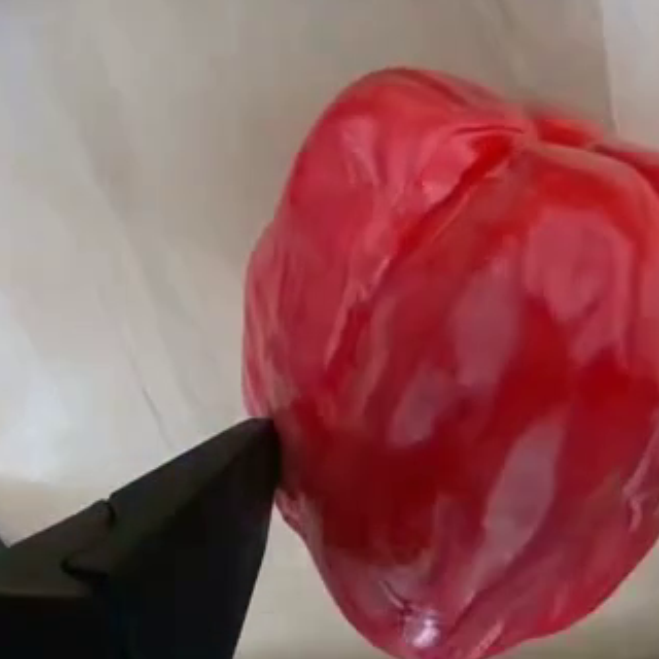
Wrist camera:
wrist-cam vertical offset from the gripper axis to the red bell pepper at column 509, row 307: Up by 3.1 cm
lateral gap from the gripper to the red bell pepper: Right by 0.1 cm
